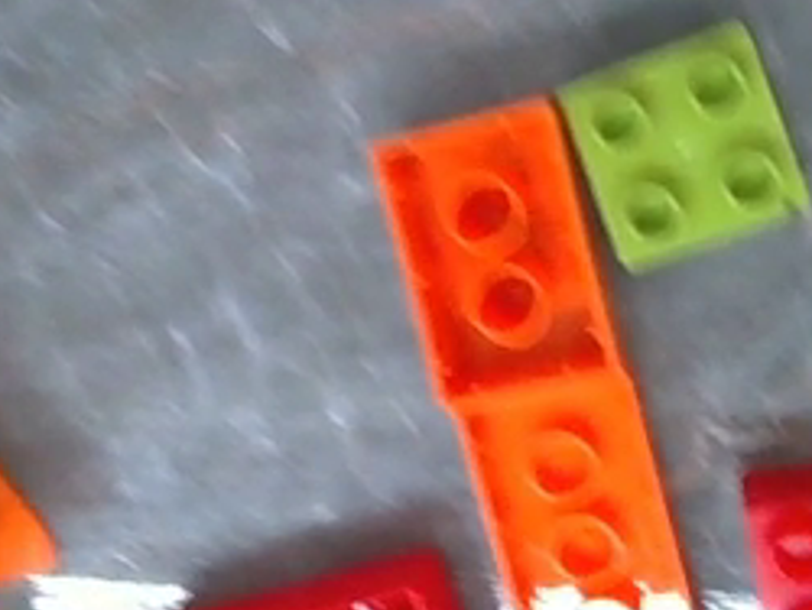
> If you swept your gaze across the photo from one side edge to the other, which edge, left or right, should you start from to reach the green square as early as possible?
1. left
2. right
2
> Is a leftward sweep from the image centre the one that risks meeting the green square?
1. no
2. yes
1
